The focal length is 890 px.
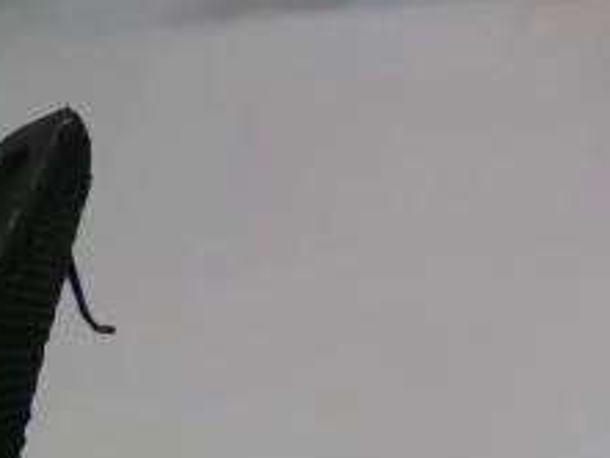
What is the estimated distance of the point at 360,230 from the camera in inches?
13.85

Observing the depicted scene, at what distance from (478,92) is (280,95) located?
93 millimetres

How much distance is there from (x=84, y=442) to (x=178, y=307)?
2.37 inches

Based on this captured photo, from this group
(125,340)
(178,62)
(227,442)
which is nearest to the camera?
(227,442)

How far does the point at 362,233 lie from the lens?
1.149ft

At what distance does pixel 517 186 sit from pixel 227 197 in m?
0.119

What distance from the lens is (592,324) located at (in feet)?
1.007

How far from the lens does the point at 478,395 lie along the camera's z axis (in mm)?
292

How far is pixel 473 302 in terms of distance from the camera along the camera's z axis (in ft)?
1.050

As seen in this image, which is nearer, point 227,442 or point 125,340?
point 227,442

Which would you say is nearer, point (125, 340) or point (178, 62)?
point (125, 340)

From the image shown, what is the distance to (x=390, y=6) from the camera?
0.469 m

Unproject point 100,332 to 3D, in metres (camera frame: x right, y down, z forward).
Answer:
(-0.072, 0.036, 0.322)

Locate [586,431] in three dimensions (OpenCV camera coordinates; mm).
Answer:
(88, 63, 278)

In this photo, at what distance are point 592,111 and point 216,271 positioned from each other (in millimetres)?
182

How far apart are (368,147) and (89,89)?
0.149m

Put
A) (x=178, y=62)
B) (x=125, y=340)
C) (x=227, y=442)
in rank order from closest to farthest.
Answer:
(x=227, y=442)
(x=125, y=340)
(x=178, y=62)

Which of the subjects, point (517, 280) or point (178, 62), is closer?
point (517, 280)

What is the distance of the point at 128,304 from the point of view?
33.7cm

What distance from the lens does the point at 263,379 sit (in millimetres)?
306

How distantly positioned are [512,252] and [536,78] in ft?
0.378

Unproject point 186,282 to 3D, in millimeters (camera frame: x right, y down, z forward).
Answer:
(-44, 20, 342)

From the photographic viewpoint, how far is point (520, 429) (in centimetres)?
28.2
